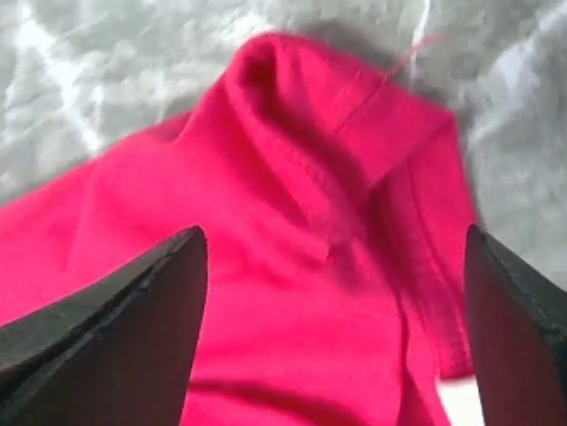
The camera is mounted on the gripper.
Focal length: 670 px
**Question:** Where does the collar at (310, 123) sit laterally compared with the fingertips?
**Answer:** Left by 0.8 cm

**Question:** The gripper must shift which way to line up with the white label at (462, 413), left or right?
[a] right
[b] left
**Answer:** a

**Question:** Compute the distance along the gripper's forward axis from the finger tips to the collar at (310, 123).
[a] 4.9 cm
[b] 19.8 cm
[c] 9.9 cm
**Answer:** a

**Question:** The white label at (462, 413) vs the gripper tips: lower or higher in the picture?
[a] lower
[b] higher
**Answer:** a

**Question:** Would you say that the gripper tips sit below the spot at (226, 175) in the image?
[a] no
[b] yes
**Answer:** b

